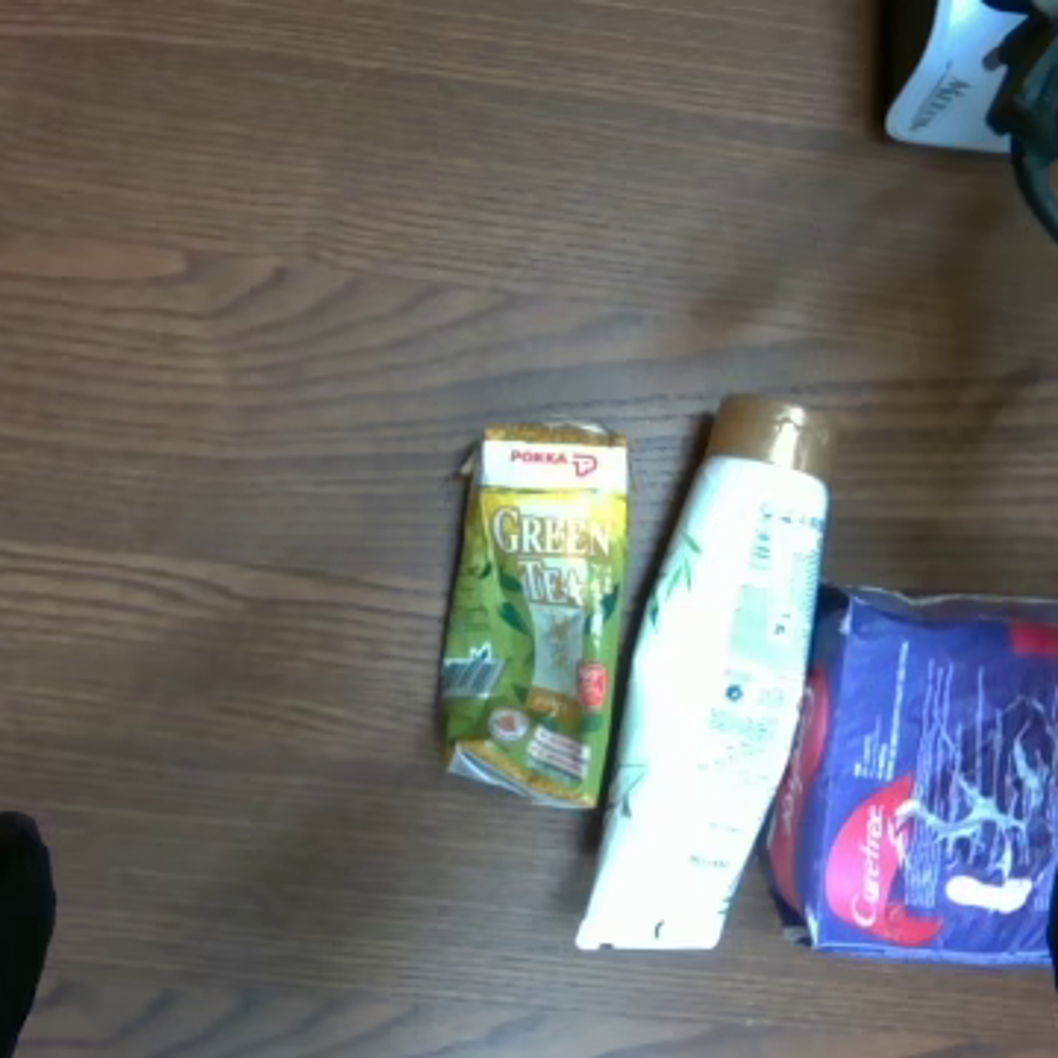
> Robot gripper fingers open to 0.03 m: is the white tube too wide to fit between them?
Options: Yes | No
Yes
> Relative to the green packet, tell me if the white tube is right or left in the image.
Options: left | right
right
